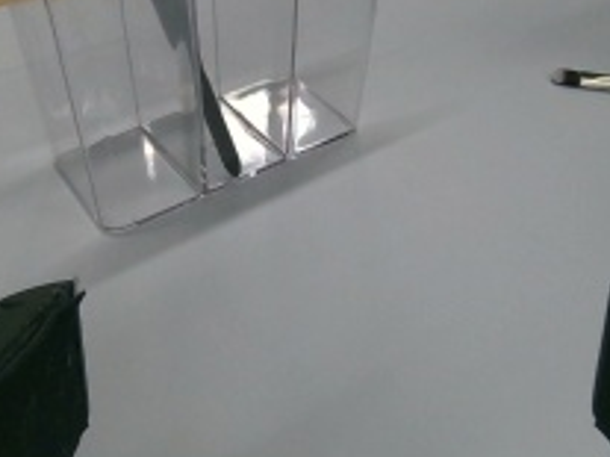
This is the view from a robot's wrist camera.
How far back from the lens is pixel [564, 352]? (Unit: millimetres) Leave out the unit.

219

Distance of pixel [414, 325] from the lens? (Unit: millimetres) Leave out the unit.

223

how far away is pixel [166, 151] from the camera in this shot
(Unit: millimetres) Leave out the unit.

237

Estimate depth: pixel [116, 370]. (Unit: millimetres) Leave out the unit.

202

